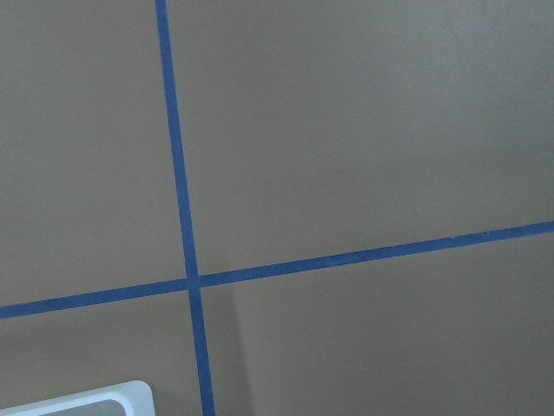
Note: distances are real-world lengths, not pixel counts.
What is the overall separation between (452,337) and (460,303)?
0.030 m

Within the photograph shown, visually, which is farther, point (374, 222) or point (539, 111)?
point (539, 111)

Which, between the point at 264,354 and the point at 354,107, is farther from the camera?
the point at 354,107

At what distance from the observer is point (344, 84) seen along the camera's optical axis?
43.7 centimetres

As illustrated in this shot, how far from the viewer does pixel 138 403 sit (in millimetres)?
305

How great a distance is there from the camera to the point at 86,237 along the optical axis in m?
0.391

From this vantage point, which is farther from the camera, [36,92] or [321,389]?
[36,92]

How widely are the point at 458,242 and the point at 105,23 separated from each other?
1.254ft

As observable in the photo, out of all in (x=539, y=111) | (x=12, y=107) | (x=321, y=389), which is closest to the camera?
(x=321, y=389)

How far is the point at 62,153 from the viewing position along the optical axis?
0.403 metres

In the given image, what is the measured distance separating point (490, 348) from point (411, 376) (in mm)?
76

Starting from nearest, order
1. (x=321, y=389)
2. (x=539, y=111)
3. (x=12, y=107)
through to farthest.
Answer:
1. (x=321, y=389)
2. (x=12, y=107)
3. (x=539, y=111)

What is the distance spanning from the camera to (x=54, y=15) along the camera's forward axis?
428 millimetres

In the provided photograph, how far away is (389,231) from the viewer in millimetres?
413

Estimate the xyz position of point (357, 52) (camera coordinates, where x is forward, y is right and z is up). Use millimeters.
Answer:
(445, 77, 148)

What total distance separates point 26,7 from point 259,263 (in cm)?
32.1

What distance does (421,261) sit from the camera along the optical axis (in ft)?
1.346

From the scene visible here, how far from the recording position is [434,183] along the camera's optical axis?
425mm

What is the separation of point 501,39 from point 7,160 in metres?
0.477

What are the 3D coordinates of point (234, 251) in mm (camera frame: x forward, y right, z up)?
(399, -37, -37)

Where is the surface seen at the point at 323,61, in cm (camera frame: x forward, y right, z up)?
(44.0, 4.5, 13.9)

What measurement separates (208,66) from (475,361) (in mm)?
355

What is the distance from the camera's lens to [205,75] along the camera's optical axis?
1.404 ft
